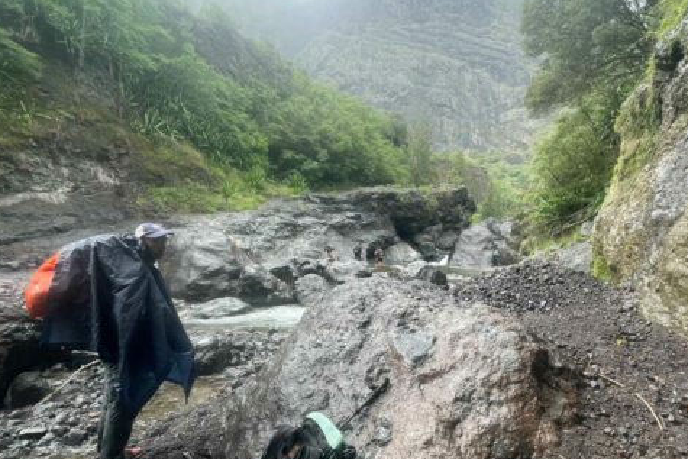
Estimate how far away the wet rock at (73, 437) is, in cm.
493.0
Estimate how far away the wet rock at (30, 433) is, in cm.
502.0
